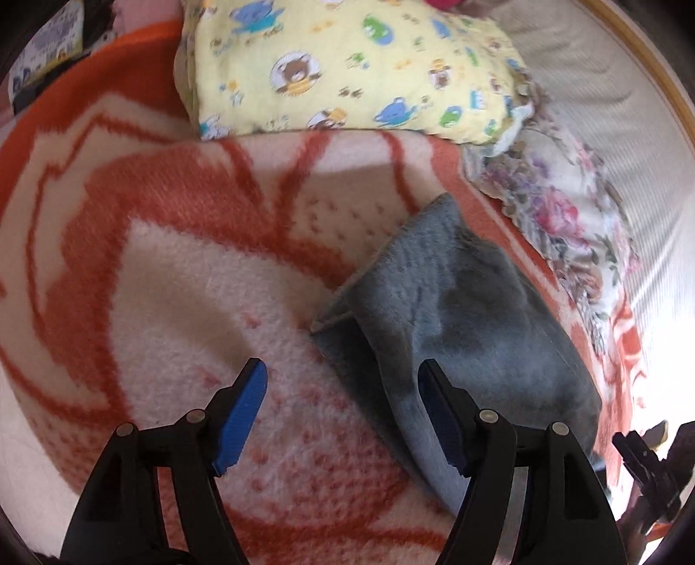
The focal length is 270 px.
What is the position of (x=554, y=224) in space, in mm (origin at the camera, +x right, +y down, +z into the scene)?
(317, -102, 300)

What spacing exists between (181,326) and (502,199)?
1.251 ft

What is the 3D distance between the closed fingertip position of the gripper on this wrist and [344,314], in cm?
3.0

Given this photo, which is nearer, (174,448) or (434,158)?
(174,448)

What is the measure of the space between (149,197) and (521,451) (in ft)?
0.743

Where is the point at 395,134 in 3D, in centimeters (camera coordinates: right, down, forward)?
(5.2, -15.4, 22.7)

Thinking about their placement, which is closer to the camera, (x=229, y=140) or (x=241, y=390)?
(x=241, y=390)

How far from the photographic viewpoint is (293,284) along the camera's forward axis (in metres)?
0.163

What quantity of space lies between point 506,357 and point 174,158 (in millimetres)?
276

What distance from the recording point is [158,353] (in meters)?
0.116

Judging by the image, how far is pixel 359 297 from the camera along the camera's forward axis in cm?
13.9

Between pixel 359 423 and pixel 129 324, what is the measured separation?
0.145 m

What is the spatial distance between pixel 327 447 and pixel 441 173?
288 mm

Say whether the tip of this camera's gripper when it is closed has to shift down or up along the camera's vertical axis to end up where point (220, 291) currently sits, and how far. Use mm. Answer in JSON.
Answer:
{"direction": "up", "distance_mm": 35}

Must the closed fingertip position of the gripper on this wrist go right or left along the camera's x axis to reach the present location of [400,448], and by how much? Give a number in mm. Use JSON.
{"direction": "right", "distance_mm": 36}

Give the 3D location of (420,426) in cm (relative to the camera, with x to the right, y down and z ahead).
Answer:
(4.3, 7.4, 13.1)

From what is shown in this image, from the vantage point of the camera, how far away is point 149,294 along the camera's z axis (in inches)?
4.87

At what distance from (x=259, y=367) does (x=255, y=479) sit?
0.070 m

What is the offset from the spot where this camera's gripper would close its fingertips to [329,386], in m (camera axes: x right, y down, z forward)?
(-0.007, 0.019, 0.017)

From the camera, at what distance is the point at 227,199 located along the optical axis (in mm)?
163

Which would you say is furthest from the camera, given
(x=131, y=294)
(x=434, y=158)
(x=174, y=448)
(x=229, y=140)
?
(x=434, y=158)

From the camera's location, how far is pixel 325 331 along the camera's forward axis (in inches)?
6.06

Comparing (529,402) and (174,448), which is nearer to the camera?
(174,448)

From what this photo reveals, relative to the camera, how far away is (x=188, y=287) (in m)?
0.136

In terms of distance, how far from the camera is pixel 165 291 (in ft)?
0.422

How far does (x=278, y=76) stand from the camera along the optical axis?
0.134m

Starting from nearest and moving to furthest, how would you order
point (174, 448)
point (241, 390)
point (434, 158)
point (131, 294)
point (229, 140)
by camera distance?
1. point (174, 448)
2. point (241, 390)
3. point (131, 294)
4. point (229, 140)
5. point (434, 158)
